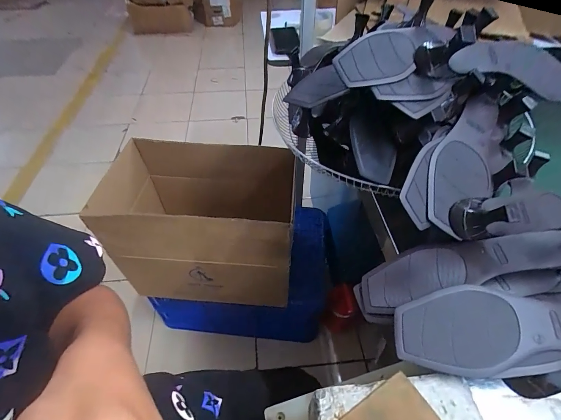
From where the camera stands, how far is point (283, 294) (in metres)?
0.837

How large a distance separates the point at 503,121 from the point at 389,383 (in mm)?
381

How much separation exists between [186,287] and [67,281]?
22.82 inches

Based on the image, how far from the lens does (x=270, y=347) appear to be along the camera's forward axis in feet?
3.630

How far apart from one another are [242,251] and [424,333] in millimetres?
456

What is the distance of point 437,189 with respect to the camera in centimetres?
36.7

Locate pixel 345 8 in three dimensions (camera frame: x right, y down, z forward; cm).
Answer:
(23.0, -70.8, 105.6)

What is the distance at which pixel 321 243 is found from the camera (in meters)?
1.026

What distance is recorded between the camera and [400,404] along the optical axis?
0.906ft

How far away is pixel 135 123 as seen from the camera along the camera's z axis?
2087mm

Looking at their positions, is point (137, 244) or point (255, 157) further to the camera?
point (255, 157)

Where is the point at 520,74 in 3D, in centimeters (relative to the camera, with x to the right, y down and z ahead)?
(32.6, -18.4, 40.9)

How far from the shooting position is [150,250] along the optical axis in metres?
0.705

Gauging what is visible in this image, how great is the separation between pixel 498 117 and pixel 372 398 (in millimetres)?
398

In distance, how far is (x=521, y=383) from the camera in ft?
1.020

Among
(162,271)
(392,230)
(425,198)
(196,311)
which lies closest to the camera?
(425,198)

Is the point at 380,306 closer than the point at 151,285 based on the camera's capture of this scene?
Yes

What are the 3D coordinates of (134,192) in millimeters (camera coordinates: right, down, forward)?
(-471, -58, 971)

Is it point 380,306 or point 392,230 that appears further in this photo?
point 392,230

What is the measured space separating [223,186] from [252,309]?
0.473m

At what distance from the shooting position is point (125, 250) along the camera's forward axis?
71.7 cm

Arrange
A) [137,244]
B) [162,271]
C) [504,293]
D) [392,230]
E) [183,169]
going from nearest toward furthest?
[504,293] → [392,230] → [137,244] → [162,271] → [183,169]

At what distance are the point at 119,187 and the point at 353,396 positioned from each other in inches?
36.66
